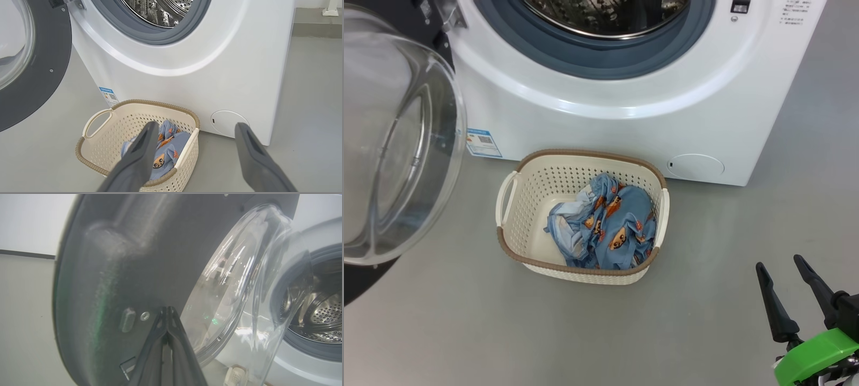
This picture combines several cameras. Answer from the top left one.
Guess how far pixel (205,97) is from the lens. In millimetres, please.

474 mm

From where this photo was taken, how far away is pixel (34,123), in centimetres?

85.0 cm

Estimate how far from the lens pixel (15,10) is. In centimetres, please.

41.1 cm

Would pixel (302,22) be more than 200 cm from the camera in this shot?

no

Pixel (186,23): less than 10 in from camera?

no

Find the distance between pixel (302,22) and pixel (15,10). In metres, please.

1.050 m

